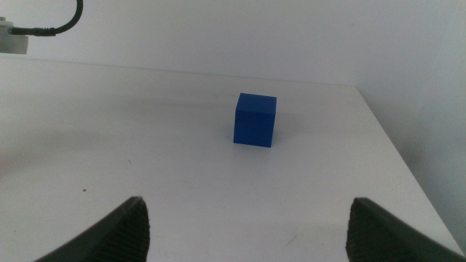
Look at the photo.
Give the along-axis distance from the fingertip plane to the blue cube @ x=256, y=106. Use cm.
31.2
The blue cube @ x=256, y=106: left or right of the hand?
right
